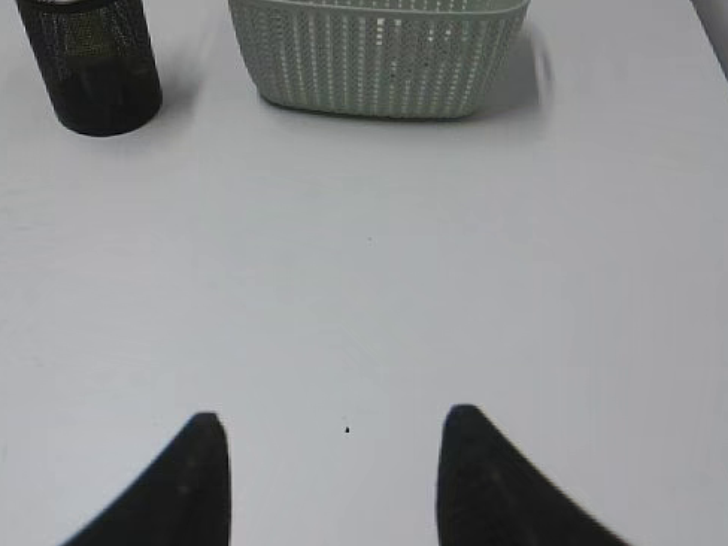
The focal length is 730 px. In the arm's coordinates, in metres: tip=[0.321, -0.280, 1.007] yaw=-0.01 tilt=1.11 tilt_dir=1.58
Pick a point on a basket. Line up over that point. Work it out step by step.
Basket: pixel (379, 46)
Going straight down, the gripper lands: below the image
Error right in the image ≈ 0.028 m
Error up in the image ≈ 0.379 m
Image right, in the arm's axes = (cos(yaw), sin(yaw)) = (cos(-0.01), sin(-0.01)) = (1.000, -0.010)
Image up, in the arm's axes = (-sin(yaw), cos(yaw)) = (0.010, 1.000)
Move = error right · image right + error up · image up = 0.028 · (1.000, -0.010) + 0.379 · (0.010, 1.000) = (0.032, 0.379) m
New position = tip + move = (0.321, -0.280) + (0.032, 0.379) = (0.353, 0.099) m
Distance to move = √(0.032² + 0.379²) = 0.380 m
Lined up to begin with (within 0.02 m)? 0.380 ≥ 0.02, so no
